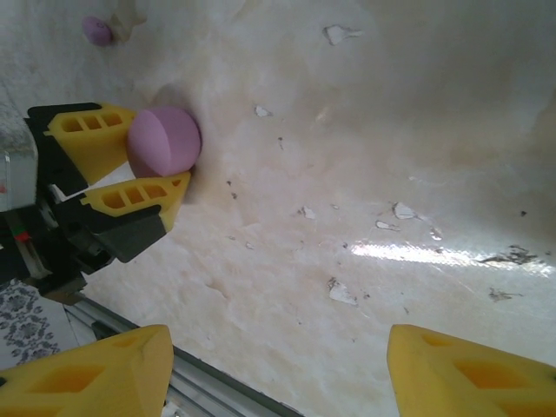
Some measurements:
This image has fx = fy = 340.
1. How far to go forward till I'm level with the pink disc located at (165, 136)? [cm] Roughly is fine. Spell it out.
twelve centimetres
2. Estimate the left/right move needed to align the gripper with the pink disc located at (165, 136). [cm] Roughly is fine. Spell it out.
six centimetres left
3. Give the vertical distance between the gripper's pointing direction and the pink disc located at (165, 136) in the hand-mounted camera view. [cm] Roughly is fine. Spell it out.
three centimetres up
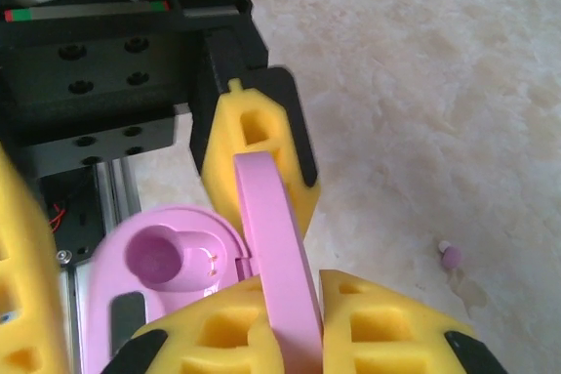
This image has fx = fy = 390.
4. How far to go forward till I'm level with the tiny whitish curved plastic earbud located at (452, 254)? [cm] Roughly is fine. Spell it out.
twenty-two centimetres
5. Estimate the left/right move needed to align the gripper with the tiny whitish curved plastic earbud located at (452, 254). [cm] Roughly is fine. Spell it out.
fourteen centimetres right
